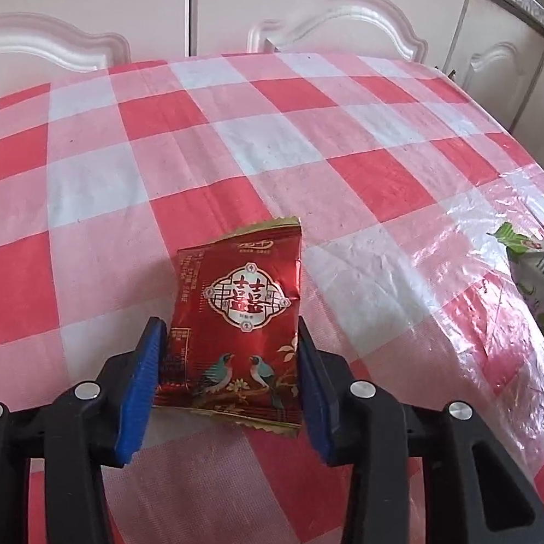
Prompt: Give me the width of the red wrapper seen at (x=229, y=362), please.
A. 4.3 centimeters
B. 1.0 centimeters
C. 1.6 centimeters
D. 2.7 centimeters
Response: A. 4.3 centimeters

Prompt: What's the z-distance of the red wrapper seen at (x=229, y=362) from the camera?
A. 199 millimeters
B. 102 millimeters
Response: B. 102 millimeters

